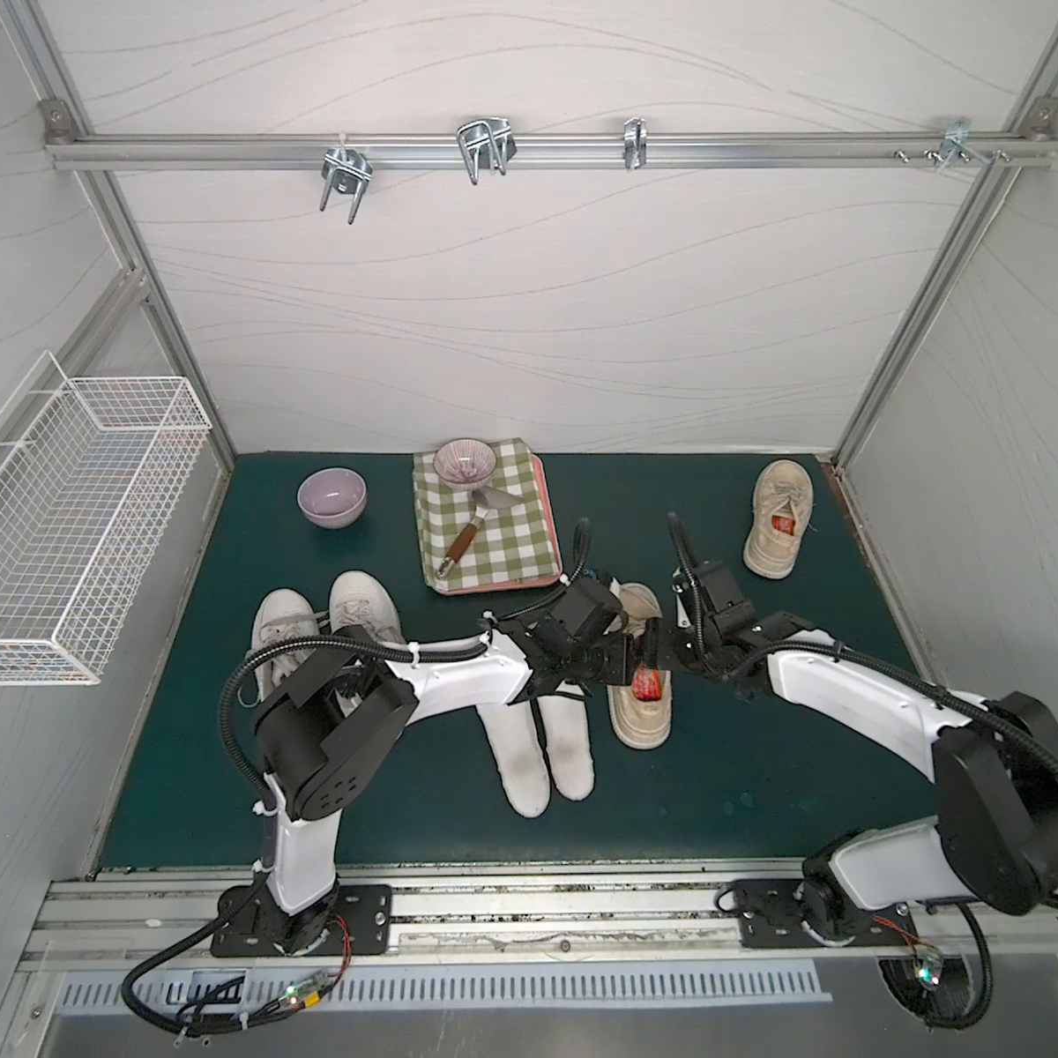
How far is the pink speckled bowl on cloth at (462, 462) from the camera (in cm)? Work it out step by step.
Endpoints: (430, 462), (495, 462)
Actual size ≈ 11.9 cm
Size in the image = 495 - 430 = 65 px
Focal length ≈ 640 px
Depth = focal length · actual size / size in the image = 640 · 11.9 / 65 = 117.2 cm
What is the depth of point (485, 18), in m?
0.734
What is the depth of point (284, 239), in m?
0.932
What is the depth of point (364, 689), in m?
0.537
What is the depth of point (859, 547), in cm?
111.1
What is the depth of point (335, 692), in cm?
55.2
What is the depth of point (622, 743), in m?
0.881
